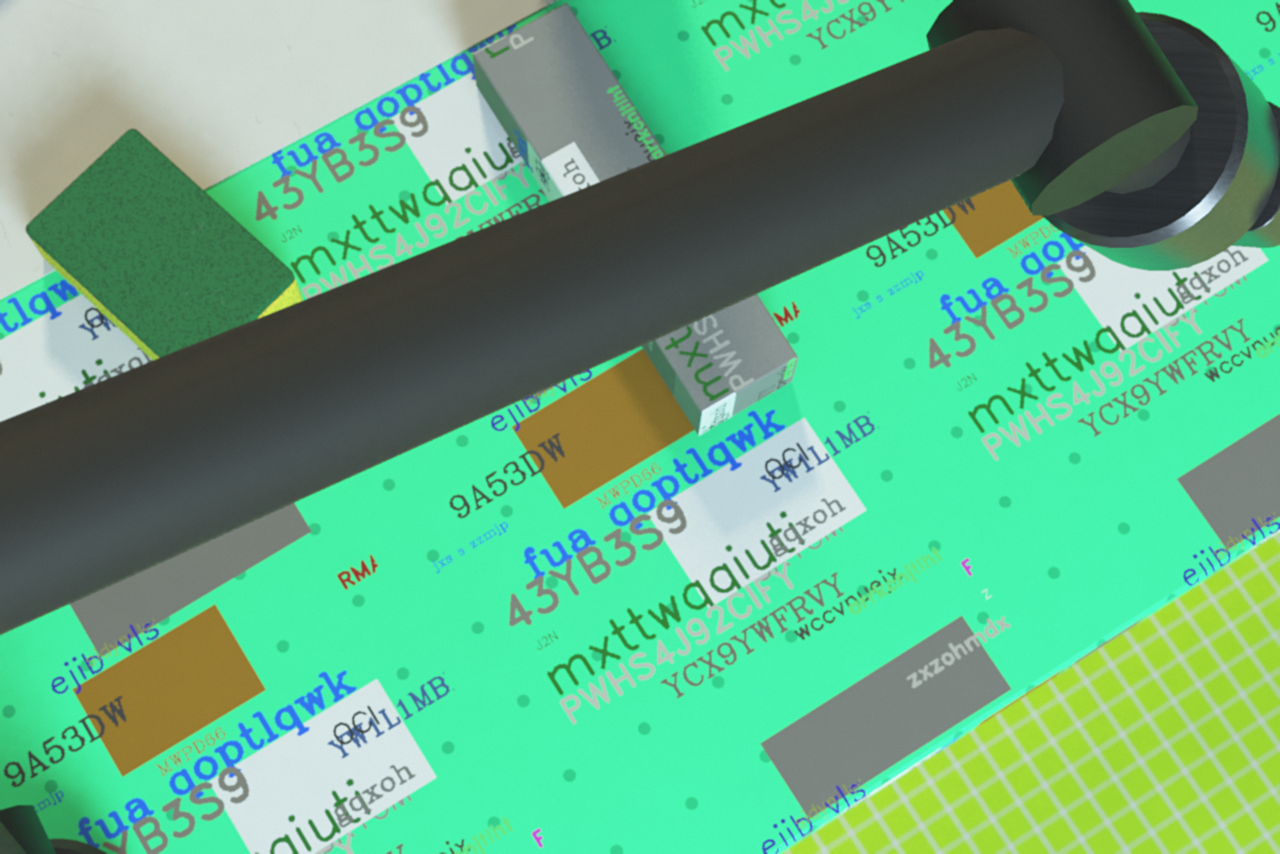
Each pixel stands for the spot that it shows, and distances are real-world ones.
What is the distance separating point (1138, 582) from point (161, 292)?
0.43 metres

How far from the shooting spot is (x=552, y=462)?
1.02 m

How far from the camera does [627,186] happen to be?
574 millimetres

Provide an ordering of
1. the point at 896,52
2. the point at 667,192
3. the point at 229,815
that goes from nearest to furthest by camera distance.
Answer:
the point at 667,192 < the point at 229,815 < the point at 896,52

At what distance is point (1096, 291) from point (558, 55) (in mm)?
259

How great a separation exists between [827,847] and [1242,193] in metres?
1.04

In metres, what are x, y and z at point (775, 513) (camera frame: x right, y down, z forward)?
(0.058, 0.037, 1.013)

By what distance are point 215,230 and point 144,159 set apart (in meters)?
0.04

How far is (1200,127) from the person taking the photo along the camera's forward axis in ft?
2.35

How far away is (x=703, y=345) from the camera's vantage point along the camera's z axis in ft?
3.27

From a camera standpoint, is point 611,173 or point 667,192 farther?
point 611,173

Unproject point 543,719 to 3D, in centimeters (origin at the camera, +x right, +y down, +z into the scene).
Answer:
(-4.0, 12.2, 98.7)

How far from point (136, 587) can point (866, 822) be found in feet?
2.73

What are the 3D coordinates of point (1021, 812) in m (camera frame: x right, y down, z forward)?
(0.277, 0.280, 1.711)

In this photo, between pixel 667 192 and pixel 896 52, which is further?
pixel 896 52

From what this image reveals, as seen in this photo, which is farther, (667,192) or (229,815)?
(229,815)

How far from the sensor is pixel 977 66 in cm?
62.8

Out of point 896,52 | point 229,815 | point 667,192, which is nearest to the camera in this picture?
point 667,192

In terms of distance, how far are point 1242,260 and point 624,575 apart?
31.0cm

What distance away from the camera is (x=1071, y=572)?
3.308ft

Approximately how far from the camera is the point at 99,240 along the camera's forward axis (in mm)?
1004

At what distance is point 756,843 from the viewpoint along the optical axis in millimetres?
975

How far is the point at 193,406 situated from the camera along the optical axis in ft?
1.65
